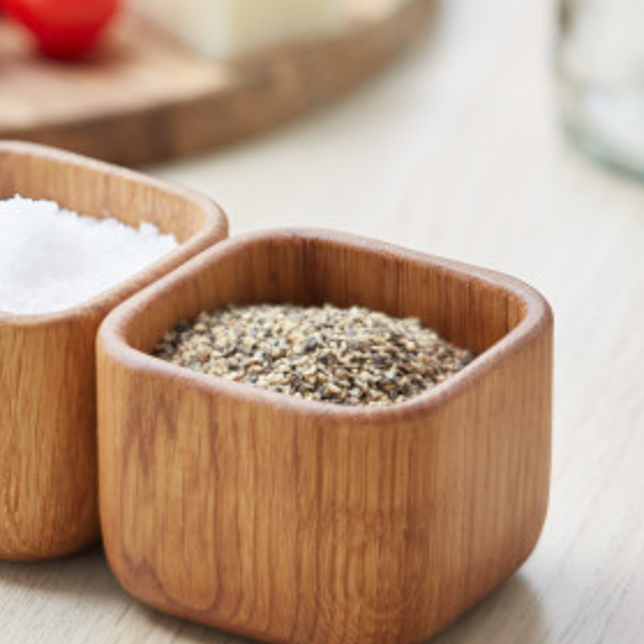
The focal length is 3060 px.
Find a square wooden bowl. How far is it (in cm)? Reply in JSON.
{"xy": [324, 467], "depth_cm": 49.9}
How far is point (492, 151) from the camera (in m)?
0.742
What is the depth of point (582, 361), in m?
0.632
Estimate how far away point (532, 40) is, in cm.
80.9
